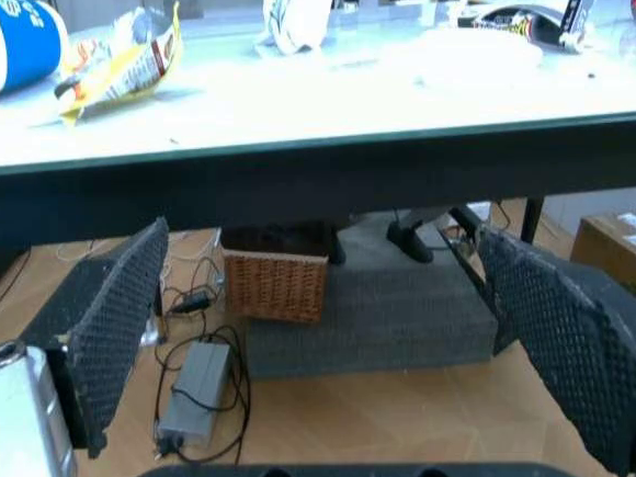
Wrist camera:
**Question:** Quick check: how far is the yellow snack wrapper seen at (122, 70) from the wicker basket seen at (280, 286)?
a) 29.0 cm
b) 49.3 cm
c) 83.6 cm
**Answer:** c)

